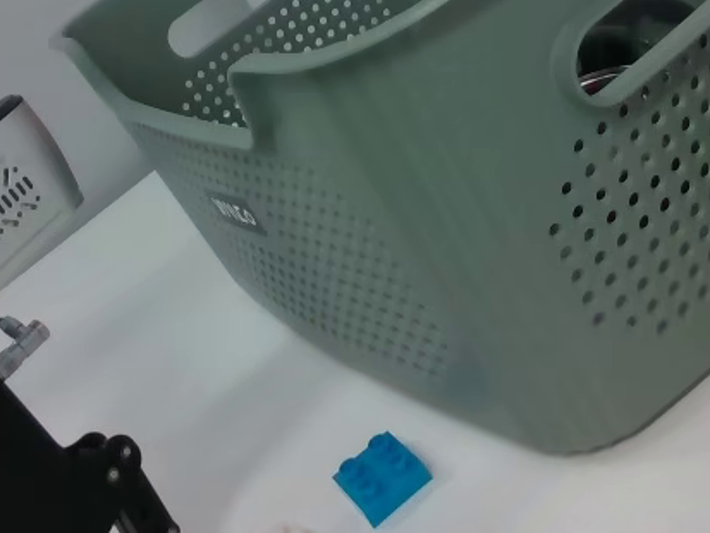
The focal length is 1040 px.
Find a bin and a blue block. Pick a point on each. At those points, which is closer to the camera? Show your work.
Bin: pixel (422, 172), depth ≈ 33.8 cm
Blue block: pixel (380, 477), depth ≈ 42.5 cm
Compare the depths: 33.8 < 42.5
Closer: bin
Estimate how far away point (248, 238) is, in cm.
49.5
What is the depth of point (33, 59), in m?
0.869
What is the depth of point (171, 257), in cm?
73.0
